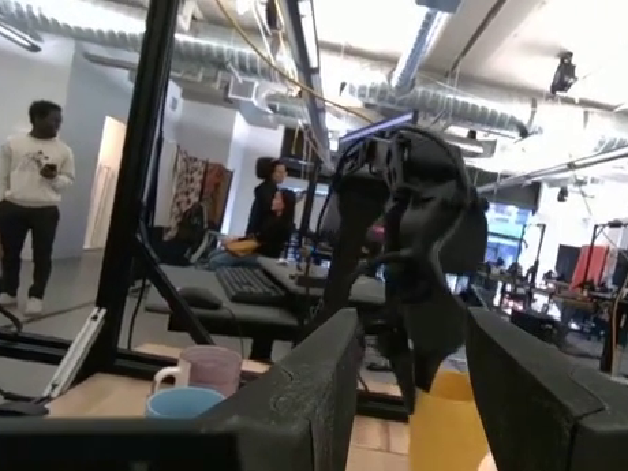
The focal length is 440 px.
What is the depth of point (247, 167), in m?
5.374
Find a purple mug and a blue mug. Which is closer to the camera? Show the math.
Purple mug: pixel (206, 369), depth ~ 59.5 cm
Blue mug: pixel (179, 403), depth ~ 50.3 cm
Compare the depths: 50.3 < 59.5
Closer to the camera: blue mug
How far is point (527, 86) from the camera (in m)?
4.349
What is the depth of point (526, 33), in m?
3.549
